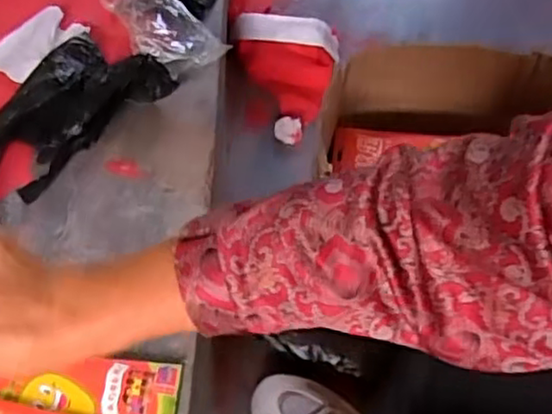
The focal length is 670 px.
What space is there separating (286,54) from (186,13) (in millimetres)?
244

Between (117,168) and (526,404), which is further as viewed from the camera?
(117,168)

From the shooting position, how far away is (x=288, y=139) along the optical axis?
1.069 meters

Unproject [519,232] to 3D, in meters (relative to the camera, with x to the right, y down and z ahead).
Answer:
(0.097, 0.010, 0.284)

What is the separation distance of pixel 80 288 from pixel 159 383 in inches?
9.56

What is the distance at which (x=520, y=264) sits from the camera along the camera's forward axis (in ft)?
0.951

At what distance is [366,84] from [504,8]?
0.797 meters

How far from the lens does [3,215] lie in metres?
0.733

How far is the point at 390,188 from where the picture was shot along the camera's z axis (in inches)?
13.87

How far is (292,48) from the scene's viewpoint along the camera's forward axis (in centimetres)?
113.7

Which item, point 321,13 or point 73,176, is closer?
point 73,176

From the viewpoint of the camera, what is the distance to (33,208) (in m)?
0.741

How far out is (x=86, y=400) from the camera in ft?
1.915

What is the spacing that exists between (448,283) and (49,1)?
0.875m

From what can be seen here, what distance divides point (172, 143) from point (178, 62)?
6.23 inches

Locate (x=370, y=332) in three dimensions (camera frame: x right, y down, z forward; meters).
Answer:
(0.050, 0.068, 0.375)

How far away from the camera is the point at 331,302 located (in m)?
0.357

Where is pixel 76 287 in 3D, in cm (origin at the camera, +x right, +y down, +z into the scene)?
(-11.7, 4.7, 38.2)

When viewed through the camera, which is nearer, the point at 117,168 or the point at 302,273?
the point at 302,273

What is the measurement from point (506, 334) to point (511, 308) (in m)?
0.017

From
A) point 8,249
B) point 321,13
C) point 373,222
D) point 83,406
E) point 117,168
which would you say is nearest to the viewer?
point 373,222

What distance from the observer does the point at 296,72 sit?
1.150 meters

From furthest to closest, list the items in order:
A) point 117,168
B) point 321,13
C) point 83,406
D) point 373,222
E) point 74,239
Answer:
point 321,13
point 117,168
point 74,239
point 83,406
point 373,222
